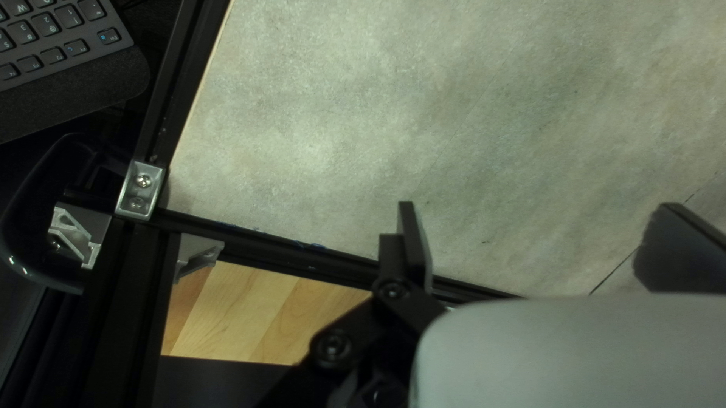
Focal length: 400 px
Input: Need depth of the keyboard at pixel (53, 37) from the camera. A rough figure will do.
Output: 33 centimetres.
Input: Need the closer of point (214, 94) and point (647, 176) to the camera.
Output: Point (214, 94).
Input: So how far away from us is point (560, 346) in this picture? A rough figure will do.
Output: 7 centimetres.
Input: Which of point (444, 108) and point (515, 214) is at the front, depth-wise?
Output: Point (444, 108).
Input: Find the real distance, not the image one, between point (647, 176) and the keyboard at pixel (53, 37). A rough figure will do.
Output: 54 centimetres.
